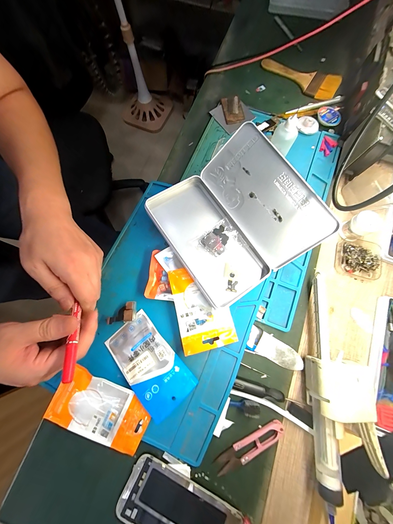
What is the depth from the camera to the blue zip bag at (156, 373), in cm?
25.4
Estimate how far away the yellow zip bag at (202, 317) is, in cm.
26.9
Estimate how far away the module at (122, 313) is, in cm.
27.4
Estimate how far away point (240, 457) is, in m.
0.239
